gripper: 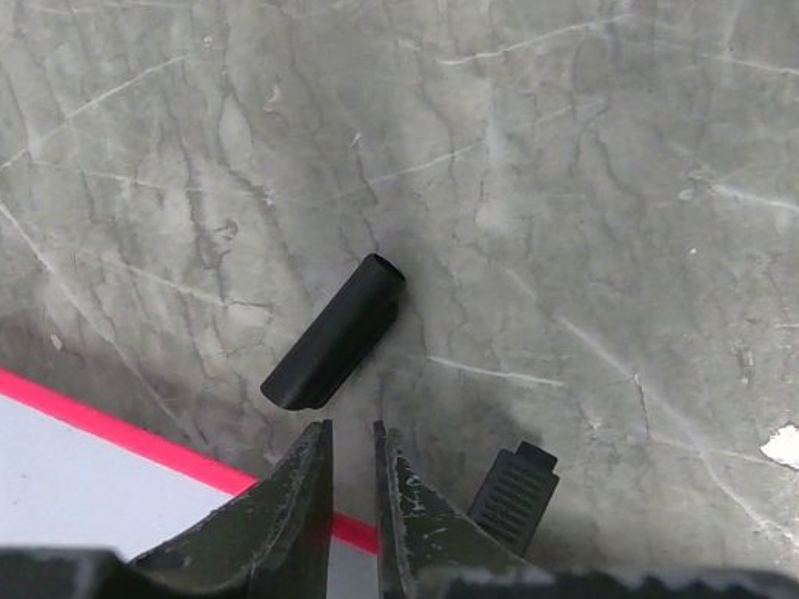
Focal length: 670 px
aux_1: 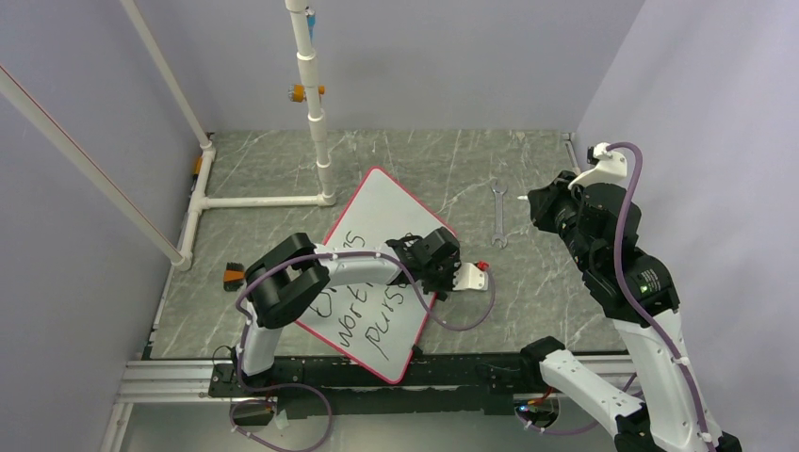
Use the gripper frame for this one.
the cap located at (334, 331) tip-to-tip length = 1.6 inches
